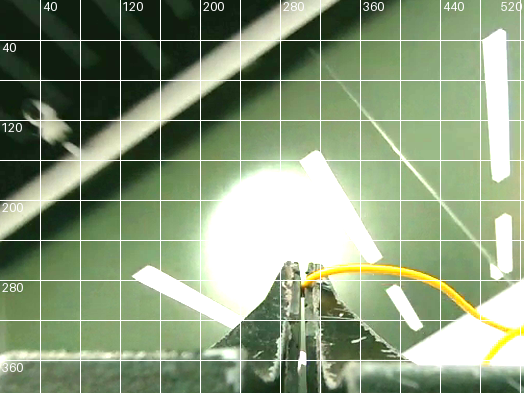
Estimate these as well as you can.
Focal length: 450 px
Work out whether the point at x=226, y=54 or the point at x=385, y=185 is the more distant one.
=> The point at x=226, y=54
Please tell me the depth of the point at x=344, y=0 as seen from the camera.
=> Approx. 40.7 inches
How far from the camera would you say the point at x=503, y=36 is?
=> Approx. 33.3 inches
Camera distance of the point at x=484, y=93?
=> Approx. 32.2 inches
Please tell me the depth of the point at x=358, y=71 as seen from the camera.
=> Approx. 37.3 inches
